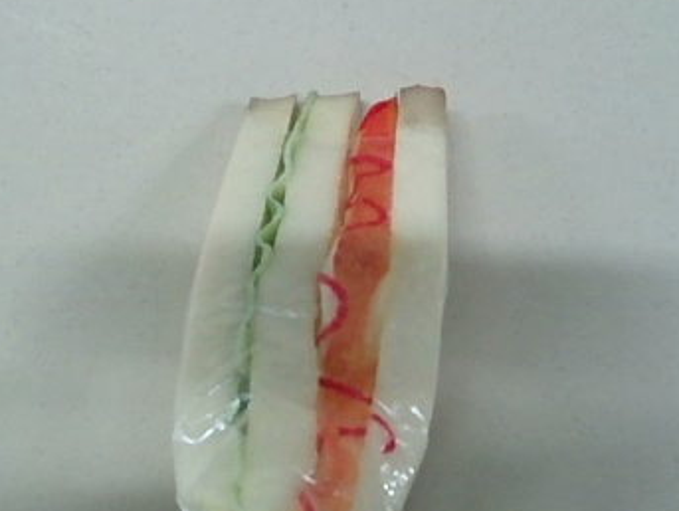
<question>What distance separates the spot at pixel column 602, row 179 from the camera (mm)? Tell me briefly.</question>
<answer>Approximately 203 mm.</answer>
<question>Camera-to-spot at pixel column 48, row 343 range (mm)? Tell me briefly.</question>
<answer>200 mm, roughly.</answer>
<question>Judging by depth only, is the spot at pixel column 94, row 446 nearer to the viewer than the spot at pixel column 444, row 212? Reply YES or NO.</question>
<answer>NO</answer>
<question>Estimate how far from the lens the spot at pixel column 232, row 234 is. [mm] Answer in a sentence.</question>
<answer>The spot at pixel column 232, row 234 sits about 148 mm away.</answer>
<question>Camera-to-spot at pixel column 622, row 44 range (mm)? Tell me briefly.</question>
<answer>Close to 198 mm.</answer>
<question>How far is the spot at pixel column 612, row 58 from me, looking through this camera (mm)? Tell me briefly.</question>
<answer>Approximately 198 mm.</answer>
